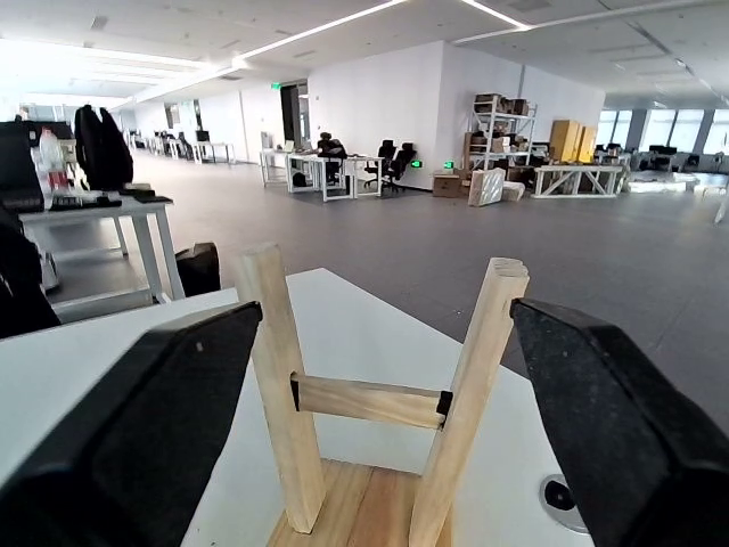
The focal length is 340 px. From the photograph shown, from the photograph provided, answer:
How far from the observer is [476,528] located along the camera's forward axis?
0.268 m

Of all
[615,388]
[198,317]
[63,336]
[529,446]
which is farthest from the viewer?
[63,336]

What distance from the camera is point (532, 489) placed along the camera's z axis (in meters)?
0.297

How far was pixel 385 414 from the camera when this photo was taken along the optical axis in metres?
0.180

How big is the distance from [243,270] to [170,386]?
8.5 cm

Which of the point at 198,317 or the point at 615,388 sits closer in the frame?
the point at 615,388

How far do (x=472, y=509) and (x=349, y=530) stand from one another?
0.101 metres

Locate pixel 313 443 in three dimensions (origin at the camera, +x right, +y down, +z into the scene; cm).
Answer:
(-3.9, 10.1, 22.8)

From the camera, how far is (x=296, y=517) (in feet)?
0.790

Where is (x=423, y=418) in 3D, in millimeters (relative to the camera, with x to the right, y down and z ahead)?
(26, 66, 177)

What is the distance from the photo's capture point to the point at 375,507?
27.5 cm

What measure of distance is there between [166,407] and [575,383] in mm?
77

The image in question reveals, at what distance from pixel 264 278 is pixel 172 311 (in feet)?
1.827

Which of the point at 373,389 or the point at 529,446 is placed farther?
the point at 529,446

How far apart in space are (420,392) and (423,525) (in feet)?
0.358

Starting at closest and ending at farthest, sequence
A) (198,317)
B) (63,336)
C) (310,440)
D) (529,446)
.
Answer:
(198,317)
(310,440)
(529,446)
(63,336)

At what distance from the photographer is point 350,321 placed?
0.553 meters

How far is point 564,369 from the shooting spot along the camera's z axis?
7.3cm

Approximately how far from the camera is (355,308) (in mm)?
590

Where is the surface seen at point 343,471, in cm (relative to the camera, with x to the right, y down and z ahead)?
(-2.5, 15.7, 30.1)

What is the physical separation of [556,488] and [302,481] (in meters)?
0.221

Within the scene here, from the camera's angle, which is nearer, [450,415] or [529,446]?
[450,415]

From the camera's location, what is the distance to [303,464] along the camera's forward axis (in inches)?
8.51
